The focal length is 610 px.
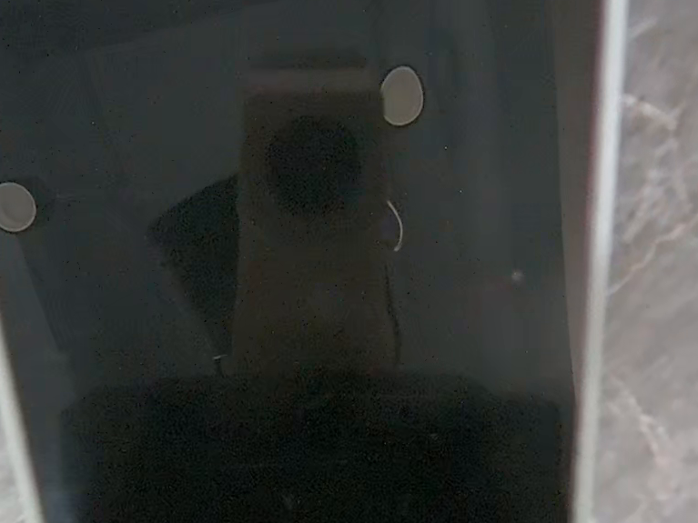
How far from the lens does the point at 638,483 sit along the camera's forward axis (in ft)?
0.296

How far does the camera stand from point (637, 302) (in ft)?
0.285

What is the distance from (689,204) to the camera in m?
0.086

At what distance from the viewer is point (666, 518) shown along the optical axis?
0.300 ft

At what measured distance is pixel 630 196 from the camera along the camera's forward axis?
8.5cm

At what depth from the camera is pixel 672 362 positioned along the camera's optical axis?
8.8cm

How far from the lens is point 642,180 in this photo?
0.085 metres

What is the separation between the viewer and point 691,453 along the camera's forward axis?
0.296ft

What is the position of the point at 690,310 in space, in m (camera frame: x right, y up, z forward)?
(0.048, -0.007, 0.087)

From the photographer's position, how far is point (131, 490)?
0.079 m
